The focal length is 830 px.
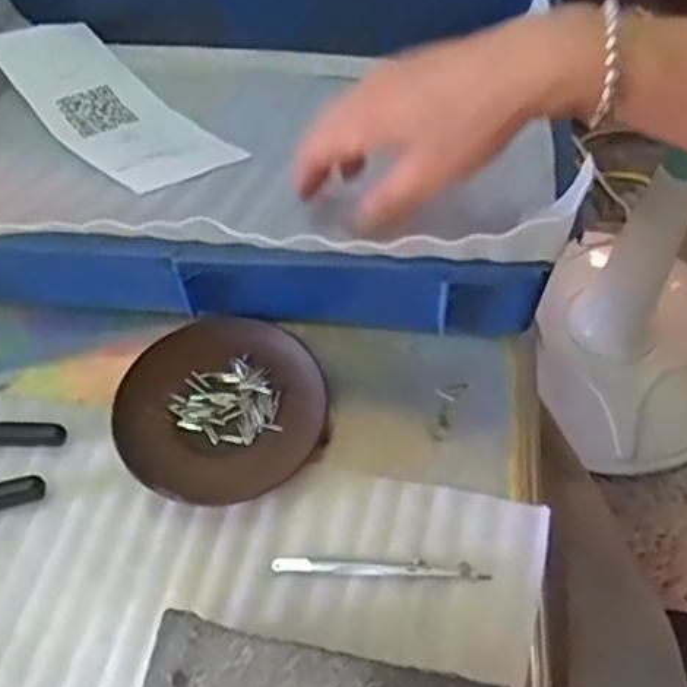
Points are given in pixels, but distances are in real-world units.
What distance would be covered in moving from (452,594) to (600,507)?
203 mm

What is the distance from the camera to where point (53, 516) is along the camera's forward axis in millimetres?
446

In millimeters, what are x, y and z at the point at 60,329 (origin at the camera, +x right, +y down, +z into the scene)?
(-176, -9, 516)

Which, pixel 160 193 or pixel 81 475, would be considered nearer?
pixel 81 475

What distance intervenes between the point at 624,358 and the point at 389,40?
58.2cm

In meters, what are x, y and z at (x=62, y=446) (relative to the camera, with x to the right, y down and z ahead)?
(-0.158, 0.058, 0.468)

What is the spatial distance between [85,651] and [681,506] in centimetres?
81.3

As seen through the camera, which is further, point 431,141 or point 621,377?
point 621,377

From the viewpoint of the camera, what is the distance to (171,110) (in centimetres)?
61.1

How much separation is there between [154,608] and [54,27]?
0.449 metres

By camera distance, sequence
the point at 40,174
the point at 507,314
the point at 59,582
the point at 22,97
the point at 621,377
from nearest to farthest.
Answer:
1. the point at 59,582
2. the point at 507,314
3. the point at 40,174
4. the point at 22,97
5. the point at 621,377

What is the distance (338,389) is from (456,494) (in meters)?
0.093

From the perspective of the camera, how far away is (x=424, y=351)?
49.4 cm

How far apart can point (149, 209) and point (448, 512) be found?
0.245 m

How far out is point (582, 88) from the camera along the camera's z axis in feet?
1.144

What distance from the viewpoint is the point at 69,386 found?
1.629 feet

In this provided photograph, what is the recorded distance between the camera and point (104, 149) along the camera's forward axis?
563mm

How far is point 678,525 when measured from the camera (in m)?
1.005

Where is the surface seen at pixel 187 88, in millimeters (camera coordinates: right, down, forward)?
(-119, -195, 634)

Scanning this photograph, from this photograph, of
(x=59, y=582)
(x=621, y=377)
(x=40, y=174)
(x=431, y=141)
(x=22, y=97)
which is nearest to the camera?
(x=431, y=141)

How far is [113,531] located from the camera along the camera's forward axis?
1.445ft

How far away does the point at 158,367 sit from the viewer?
1.609 feet

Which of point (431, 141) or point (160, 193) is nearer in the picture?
point (431, 141)
